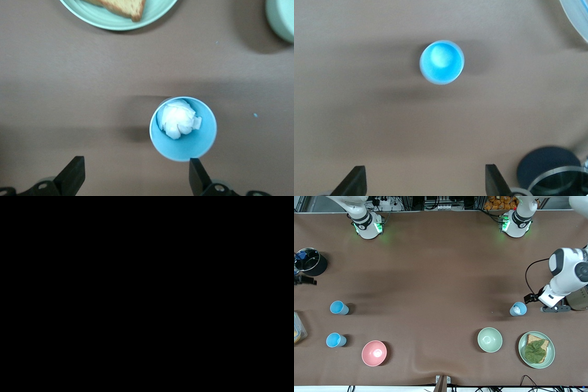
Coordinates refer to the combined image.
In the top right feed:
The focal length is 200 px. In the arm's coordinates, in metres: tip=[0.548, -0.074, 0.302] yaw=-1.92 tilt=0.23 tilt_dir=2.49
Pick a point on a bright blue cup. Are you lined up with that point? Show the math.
Bright blue cup: at (442, 62)
Where the gripper would land: (442, 82)
Error right in the image ≈ 0.001 m
Error up in the image ≈ 0.033 m
Image right, in the arm's axes = (cos(yaw), sin(yaw)) = (cos(-1.92), sin(-1.92)) = (-0.342, -0.940)
Image up, in the arm's axes = (-sin(yaw), cos(yaw)) = (0.940, -0.342)
Move = error right × image right + error up × image up = 0.001 × (-0.342, -0.940) + 0.033 × (0.940, -0.342) = (0.031, -0.012) m
Target = tip + move = (0.548, -0.074) + (0.031, -0.012) = (0.579, -0.086) m
Length of the move = √(0.031² + (-0.012)²) = 0.033 m
Lined up (within 0.02 m)? 0.033 ≥ 0.02, so no
